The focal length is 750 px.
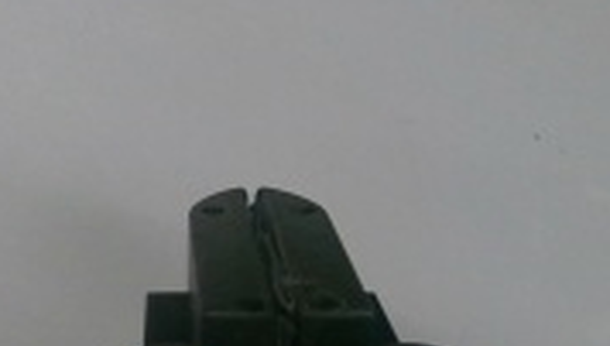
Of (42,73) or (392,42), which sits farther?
(392,42)

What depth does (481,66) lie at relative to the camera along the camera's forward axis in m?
0.224

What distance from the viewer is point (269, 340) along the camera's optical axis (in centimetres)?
7.3

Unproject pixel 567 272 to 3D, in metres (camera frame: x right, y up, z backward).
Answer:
(0.062, -0.024, -0.191)

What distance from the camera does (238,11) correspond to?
0.671ft

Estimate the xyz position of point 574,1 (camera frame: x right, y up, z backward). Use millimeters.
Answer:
(84, 54, -256)

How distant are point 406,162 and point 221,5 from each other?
6.5cm

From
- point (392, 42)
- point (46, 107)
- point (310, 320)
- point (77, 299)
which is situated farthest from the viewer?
point (392, 42)

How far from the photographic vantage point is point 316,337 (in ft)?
0.239

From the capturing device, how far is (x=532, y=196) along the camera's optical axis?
0.662 ft

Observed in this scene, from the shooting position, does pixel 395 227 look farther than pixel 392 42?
No

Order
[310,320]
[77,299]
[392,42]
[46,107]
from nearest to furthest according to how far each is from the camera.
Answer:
[310,320] → [77,299] → [46,107] → [392,42]

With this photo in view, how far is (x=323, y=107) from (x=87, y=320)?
0.084 m

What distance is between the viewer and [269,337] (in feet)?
0.239

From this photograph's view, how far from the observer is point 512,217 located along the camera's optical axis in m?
0.195

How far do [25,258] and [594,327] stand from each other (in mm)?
131

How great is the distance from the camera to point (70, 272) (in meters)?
0.147

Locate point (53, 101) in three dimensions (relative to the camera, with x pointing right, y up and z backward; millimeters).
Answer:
(-59, 17, -168)

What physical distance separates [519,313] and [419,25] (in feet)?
0.294

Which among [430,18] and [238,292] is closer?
[238,292]

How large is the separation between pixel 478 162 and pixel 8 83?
0.120 m

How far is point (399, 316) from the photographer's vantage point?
0.168 m

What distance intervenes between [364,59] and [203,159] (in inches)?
2.38
